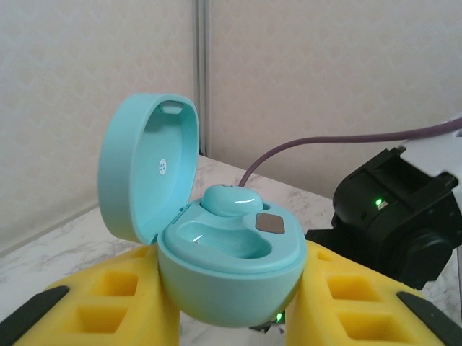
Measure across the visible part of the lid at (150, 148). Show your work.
Actual size ≈ 4.5 cm
Edge pixels: (131, 240), (162, 94)
Size in the image = √((162 − 131)² + (240 − 94)²) = 149 px
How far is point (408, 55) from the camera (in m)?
0.570
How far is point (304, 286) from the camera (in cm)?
7.1
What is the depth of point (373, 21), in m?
0.580
